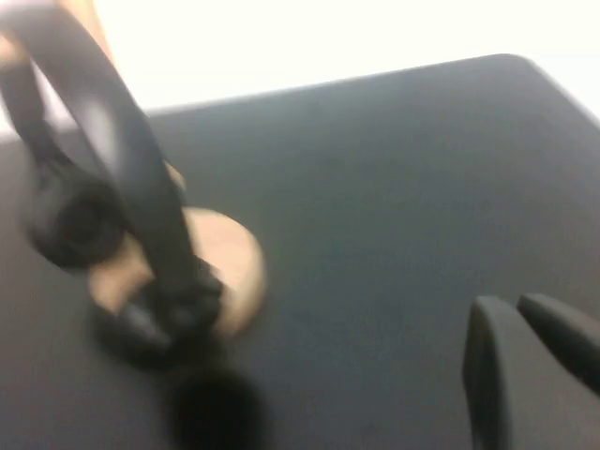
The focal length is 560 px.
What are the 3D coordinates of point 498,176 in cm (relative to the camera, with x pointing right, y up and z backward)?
(17.4, 4.6, -48.3)

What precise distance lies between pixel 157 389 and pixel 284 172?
0.24 metres

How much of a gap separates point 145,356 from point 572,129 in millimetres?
423

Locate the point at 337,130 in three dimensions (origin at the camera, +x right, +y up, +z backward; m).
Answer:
(0.046, 0.101, -0.569)

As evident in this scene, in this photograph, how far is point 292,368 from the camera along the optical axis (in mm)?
354

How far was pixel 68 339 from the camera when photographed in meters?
0.39

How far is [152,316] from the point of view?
34.9 cm

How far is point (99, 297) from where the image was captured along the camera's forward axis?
41.2 centimetres

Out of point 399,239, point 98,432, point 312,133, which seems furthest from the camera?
point 312,133

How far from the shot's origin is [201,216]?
46.1cm

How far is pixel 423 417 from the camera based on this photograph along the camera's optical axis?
31.9 cm

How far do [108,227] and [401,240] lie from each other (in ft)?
0.71

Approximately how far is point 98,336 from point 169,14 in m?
0.38

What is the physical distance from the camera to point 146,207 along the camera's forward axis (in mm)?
273

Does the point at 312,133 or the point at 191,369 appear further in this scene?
the point at 312,133

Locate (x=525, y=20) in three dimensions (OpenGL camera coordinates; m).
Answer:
(0.269, 0.245, -0.661)

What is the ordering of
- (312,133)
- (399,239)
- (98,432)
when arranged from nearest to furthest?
(98,432) → (399,239) → (312,133)

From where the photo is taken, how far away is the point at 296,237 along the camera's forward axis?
450mm

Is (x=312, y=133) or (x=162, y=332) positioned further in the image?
(x=312, y=133)

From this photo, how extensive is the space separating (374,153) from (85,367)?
311 mm

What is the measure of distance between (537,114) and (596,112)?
57mm

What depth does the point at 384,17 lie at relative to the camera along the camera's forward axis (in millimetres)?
647

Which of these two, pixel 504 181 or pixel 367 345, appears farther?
pixel 504 181
